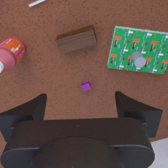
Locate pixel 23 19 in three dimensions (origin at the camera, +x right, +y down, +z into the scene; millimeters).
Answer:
(-163, -175, 456)

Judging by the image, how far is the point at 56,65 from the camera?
53.2 cm

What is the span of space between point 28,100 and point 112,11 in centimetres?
41.4

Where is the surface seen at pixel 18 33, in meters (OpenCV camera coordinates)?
(-0.185, -0.144, 0.477)

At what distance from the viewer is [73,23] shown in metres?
0.457

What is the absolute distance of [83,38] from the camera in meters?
0.435

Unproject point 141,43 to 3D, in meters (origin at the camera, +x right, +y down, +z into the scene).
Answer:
(0.159, -0.112, 0.459)

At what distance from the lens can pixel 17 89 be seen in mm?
587

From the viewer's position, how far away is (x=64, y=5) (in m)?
0.433

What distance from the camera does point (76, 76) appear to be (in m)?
0.551

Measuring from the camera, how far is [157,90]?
57.4 centimetres

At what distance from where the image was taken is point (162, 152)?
67.2 centimetres

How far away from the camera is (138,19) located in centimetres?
44.7

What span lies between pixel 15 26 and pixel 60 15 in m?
0.130
